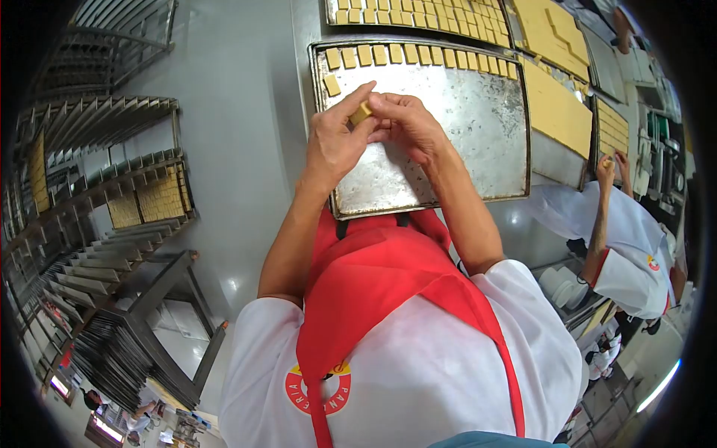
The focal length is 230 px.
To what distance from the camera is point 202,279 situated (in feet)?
4.841

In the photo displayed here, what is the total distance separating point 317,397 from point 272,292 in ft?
0.656

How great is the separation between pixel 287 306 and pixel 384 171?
10.94 inches

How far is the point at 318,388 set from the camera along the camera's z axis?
0.175 m

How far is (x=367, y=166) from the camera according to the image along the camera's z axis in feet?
1.297

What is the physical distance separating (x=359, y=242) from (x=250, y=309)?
0.705 ft

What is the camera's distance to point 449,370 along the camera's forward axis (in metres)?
0.171

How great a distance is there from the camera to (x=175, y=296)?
127.0cm

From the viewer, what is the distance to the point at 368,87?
25.7 centimetres

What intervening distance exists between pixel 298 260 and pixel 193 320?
1.613m

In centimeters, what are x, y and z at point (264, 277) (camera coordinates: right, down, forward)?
(-13.9, 7.5, 34.8)

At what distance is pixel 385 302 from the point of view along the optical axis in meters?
0.197

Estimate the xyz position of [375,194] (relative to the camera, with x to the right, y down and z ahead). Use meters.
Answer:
(0.044, -0.067, 0.412)

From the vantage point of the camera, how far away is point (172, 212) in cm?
103.6

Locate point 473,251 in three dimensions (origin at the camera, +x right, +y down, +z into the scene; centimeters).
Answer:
(20.6, 3.3, 34.7)

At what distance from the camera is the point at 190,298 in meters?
1.316
